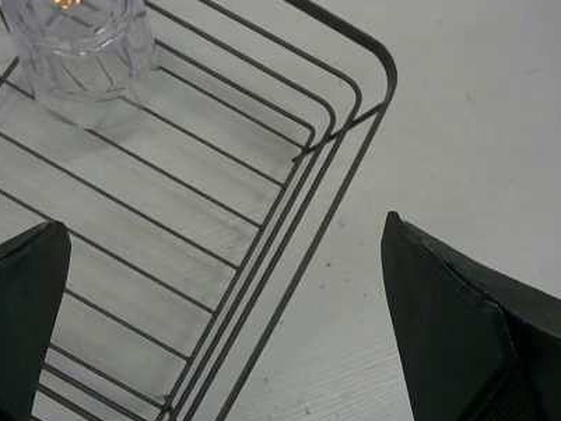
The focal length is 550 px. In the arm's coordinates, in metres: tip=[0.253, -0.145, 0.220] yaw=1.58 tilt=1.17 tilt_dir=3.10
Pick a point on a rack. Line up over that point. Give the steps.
Rack: at (199, 206)
Going straight down, the gripper lands at: (194, 314)
Gap right in the picture: about 0.001 m
Gap up in the picture: about 0.069 m
Picture right, in the arm's axes = (cos(yaw), sin(yaw)) = (cos(1.58), sin(1.58)) = (-0.009, 1.000)
Picture up, in the arm's axes = (-sin(yaw), cos(yaw)) = (-1.000, -0.009)
Move = gap right * picture right + gap up * picture up = 0.001 * (-0.009, 1.000) + 0.069 * (-1.000, -0.009) = (-0.069, 0.000) m
New position = tip + move = (0.253, -0.145) + (-0.069, 0.000) = (0.184, -0.145) m
Distance to move = sqrt((-0.069)^2 + 0.000^2) = 0.069 m
Lined up before the move (within 0.02 m)? 0.069 >= 0.02, so no
